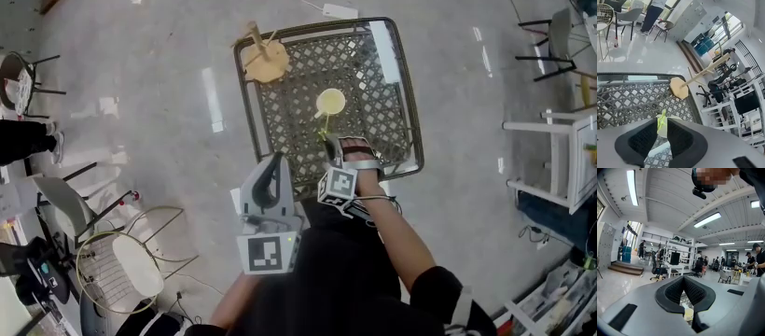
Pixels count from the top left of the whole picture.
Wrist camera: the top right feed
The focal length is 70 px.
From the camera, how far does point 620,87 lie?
0.704 ft

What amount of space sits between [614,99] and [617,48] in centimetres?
131.9

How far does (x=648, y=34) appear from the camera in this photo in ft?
5.670

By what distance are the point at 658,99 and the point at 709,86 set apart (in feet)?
5.181

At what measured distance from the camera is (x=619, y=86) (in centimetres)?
21.5

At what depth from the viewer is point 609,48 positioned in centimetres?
72.7

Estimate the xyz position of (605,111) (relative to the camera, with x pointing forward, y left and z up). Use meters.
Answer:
(0.140, 0.255, -0.099)

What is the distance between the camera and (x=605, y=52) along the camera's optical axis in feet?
2.099

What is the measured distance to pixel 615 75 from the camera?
0.702 ft

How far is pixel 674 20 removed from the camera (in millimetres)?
1957

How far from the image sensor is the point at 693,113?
17.76 inches

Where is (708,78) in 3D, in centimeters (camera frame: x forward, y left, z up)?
(298.0, -117.8, 23.1)

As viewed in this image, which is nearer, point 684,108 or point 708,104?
point 684,108

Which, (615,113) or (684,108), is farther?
(684,108)

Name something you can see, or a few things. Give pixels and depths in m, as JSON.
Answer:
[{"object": "stick", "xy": [704, 71], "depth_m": 0.330}]

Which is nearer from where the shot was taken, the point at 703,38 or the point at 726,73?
the point at 726,73

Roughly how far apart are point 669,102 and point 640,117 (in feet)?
0.534

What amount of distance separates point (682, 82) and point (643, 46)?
1473mm
